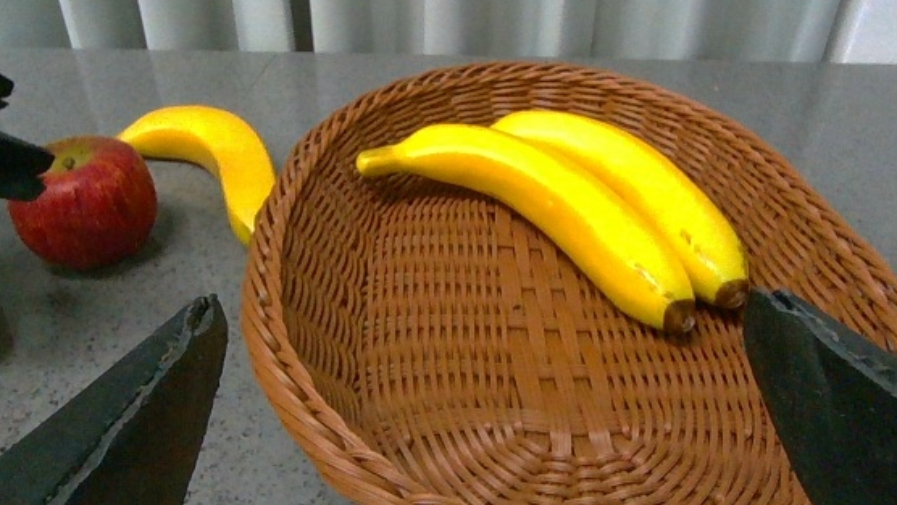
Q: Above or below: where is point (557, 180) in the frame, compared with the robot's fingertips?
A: above
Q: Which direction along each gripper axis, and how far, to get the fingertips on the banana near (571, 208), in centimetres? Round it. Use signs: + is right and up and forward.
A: 7, -11, 20
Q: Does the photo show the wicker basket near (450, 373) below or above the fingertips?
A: below
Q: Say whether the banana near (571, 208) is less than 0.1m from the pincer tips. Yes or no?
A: no
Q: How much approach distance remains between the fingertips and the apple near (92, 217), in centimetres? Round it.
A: 19
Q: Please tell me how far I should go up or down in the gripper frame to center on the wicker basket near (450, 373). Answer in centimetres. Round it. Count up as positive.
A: -15
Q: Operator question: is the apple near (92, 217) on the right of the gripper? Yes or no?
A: no
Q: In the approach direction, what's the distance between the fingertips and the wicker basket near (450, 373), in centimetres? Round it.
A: 12
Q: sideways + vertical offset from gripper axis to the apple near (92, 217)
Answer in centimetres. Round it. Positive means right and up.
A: -17, -12
